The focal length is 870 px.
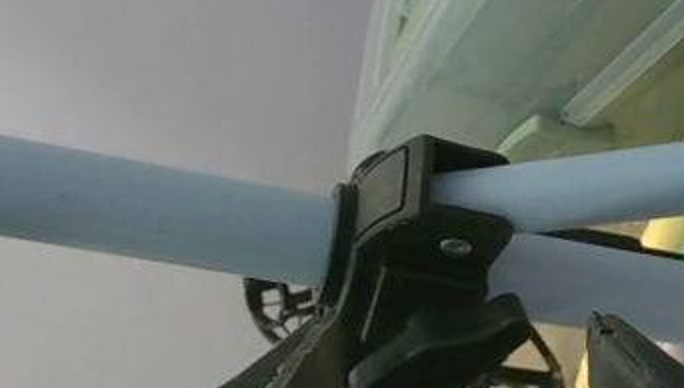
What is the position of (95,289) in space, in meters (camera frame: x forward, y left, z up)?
(0.867, 0.227, -0.087)

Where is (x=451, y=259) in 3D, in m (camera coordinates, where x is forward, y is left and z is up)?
(0.161, -0.020, -0.012)

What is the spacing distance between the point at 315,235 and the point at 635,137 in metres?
0.400

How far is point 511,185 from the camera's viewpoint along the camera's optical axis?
159 millimetres

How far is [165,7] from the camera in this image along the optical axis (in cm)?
87.4

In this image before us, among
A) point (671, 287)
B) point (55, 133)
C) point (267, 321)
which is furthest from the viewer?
point (55, 133)

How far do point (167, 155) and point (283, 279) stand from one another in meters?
0.710

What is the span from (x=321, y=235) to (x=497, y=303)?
4.0cm

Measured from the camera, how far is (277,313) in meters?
0.746

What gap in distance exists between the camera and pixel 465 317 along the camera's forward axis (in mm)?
157

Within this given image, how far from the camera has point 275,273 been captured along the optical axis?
0.590 ft

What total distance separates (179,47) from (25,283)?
260mm

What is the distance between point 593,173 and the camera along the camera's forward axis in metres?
0.154

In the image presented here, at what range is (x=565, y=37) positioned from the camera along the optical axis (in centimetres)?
44.8

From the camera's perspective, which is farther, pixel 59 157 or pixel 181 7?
pixel 181 7

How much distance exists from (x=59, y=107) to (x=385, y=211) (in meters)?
0.755

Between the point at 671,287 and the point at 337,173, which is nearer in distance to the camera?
the point at 671,287

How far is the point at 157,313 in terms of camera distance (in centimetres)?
87.2

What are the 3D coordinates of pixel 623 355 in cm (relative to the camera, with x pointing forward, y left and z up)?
(11.3, -3.7, -2.1)

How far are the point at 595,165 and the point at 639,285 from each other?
0.039 metres

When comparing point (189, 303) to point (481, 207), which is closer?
point (481, 207)

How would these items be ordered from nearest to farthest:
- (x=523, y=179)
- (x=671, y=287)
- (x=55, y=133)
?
1. (x=523, y=179)
2. (x=671, y=287)
3. (x=55, y=133)

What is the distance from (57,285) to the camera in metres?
0.864
